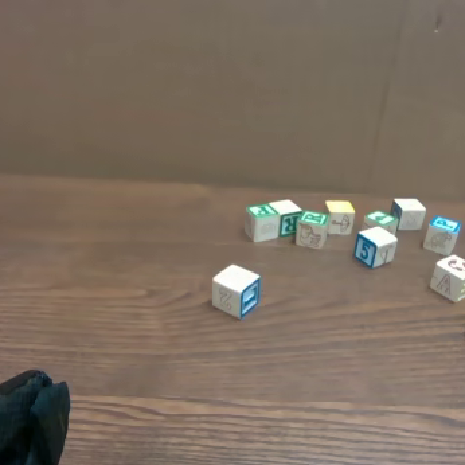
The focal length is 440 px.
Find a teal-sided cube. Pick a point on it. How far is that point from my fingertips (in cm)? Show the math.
Where the fingertips would meet: at (263, 397), depth ~ 9.5 cm
Teal-sided cube: at (288, 210), depth ~ 49.0 cm
Ahead = object depth - fingertip depth = 49.0 - 9.5 = 39.5 cm
Right of the fingertips ~ 2.4 cm
Down from the fingertips ~ -7.0 cm
Total distance = sqrt(ahead**2 + right**2 + down**2) = sqrt(39.5**2 + 2.4**2 + (-7.0)**2) = 40.2 cm
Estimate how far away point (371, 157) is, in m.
0.608
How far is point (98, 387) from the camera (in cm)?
30.0
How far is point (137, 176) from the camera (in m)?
0.630
